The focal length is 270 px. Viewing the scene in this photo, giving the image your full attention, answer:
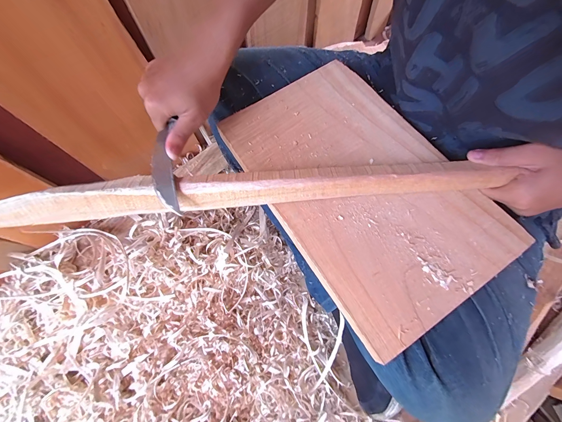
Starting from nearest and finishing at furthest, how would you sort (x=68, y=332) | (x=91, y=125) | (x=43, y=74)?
(x=43, y=74)
(x=91, y=125)
(x=68, y=332)

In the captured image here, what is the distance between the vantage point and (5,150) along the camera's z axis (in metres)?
0.339

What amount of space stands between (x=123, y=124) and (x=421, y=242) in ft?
1.428

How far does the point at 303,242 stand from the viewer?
0.286 metres

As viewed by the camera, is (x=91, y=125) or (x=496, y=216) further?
(x=91, y=125)

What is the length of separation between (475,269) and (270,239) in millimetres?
319

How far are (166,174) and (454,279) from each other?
0.311 metres

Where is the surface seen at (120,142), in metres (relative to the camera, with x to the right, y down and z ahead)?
(-0.251, -0.107, 0.417)

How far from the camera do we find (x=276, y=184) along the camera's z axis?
27.6cm

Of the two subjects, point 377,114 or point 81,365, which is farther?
point 81,365

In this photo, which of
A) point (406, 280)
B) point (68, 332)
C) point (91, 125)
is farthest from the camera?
point (68, 332)

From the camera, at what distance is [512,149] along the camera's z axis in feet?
0.877

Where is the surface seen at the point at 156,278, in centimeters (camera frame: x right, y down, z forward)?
(-20.4, 11.0, 43.6)

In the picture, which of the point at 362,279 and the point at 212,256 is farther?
the point at 212,256

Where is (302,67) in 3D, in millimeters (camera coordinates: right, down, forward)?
(32, -214, 397)

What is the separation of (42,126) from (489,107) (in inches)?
19.79

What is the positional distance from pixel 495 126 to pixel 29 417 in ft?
2.323

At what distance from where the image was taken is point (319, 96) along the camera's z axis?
0.358 meters

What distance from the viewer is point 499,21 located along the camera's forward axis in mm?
197

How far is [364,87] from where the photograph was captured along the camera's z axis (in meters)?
0.360

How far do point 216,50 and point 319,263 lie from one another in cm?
24.8

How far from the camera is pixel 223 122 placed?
0.348 meters

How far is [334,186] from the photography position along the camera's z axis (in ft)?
0.907
